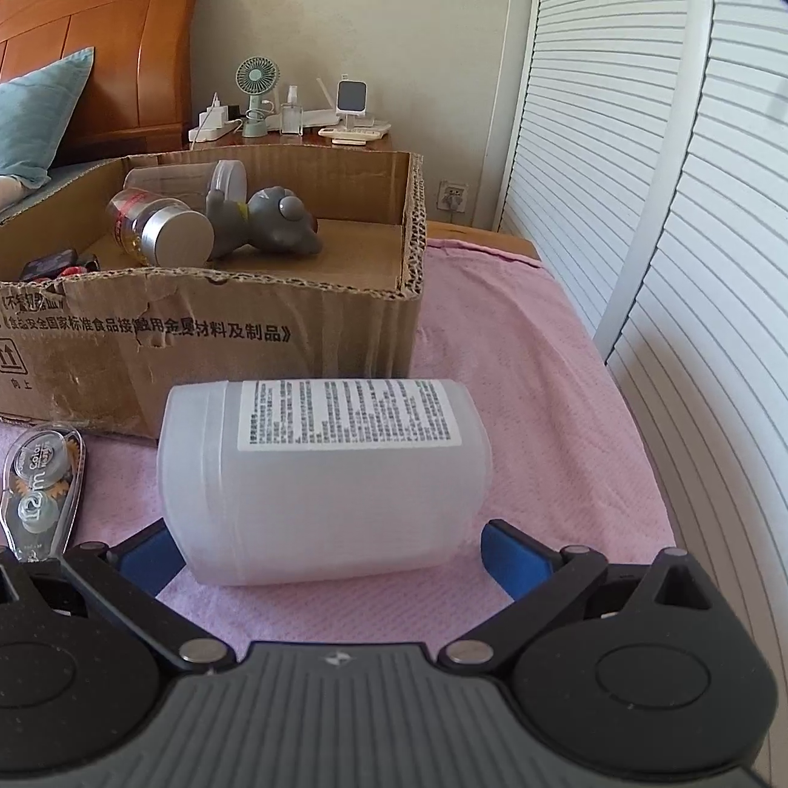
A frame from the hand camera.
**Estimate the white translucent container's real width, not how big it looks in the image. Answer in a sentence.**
From the image, the width of the white translucent container is estimated at 5.6 centimetres.

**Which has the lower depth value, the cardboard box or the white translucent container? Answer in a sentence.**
Depth-wise, of the cardboard box and the white translucent container, the nearer is the white translucent container.

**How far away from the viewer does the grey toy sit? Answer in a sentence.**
The photo places the grey toy at a depth of 25.5 centimetres.

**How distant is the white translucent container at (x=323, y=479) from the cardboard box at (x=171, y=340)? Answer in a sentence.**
Measured in 3D, the distance from the cardboard box to the white translucent container is 7.2 centimetres.

